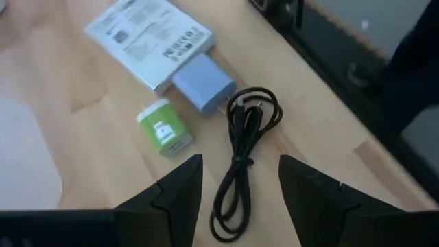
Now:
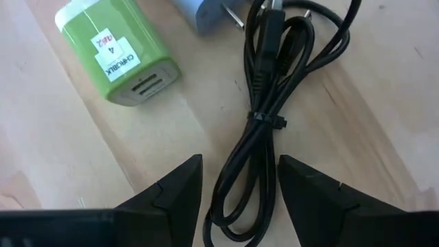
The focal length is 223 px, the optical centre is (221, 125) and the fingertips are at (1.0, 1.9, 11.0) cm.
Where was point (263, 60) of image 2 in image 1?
[236, 130]
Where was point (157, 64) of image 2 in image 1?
[182, 136]
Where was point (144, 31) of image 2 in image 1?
[177, 121]
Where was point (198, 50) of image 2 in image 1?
[203, 125]
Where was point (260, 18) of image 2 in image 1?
[233, 110]
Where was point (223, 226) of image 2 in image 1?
[221, 222]
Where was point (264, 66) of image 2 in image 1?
[237, 133]
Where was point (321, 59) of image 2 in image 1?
[269, 125]
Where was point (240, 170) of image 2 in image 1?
[229, 186]
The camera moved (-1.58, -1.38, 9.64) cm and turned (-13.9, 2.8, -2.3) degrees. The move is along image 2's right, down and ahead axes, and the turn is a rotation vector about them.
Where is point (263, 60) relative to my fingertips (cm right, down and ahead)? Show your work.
Same point in image 1: (236, 130)
Lens distortion: small
Without the rotation = (236, 130) rotated by (13.9, -2.8, 2.3) degrees = (226, 76)
Parallax in x = 226 - 263 = -37 px
Pixels from centre = 226 - 221 = 5 px
Depth = (focal length * move right - pixels from centre * move ahead) / parallax = (223 * (-1.58) - 5 * 9.64) / (-37) = (-352.34 - 48.2) / (-37) = -400.54 / (-37) = 10.8 cm
Right of the camera = (x - centre x) * depth / focal length = (263 - 221) * 10.8 / 223 = 2.0 cm
Down from the camera = (y - centre y) * depth / focal length = (60 - 125) * 10.8 / 223 = -3.1 cm
Offset = (right, down, depth) - fingertips = (2.0, -3.1, 10.8) - (1.0, 1.9, 11.0) = (1.0, -5.0, -0.2) cm
Between the fingers? no
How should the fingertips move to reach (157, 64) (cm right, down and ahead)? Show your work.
Same point in image 1: (182, 136)
Lens distortion: small
Without the rotation = (182, 136) rotated by (13.9, -2.8, 2.3) degrees = (170, 79)
Parallax in y = 79 - 64 = 15 px
Pixels from centre = 79 - 125 = -46 px
Depth = (focal length * move down - pixels from centre * move ahead) / parallax = (223 * (-1.38) - (-46) * 9.64) / 15 = (-307.74 - (-443.44)) / 15 = 135.7 / 15 = 9.0 cm
Right of the camera = (x - centre x) * depth / focal length = (157 - 221) * 9.0 / 223 = -2.6 cm
Down from the camera = (y - centre y) * depth / focal length = (64 - 125) * 9.0 / 223 = -2.5 cm
Offset = (right, down, depth) - fingertips = (-2.6, -2.5, 9.0) - (1.0, 1.9, 11.0) = (-3.6, -4.4, -2.0) cm
Between the fingers? no
